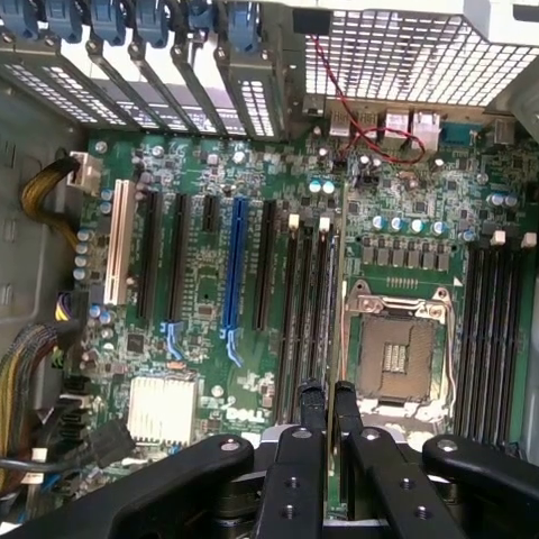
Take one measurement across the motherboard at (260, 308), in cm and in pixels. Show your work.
Physical size ≈ 30.5 cm
Opposite edges: (86, 312), (530, 304)
Size in the image = √((530 - 86)² + (312 - 304)²) = 444 px
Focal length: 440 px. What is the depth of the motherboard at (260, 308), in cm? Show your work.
Depth = focal length × physical size / size in the image = 440 × 30.5 / 444 = 30.2 cm
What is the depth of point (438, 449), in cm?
10.3
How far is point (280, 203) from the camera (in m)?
0.310
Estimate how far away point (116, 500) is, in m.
0.079
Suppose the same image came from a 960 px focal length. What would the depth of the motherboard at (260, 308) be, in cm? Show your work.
Depth = focal length × physical size / size in the image = 960 × 30.5 / 444 = 65.9 cm
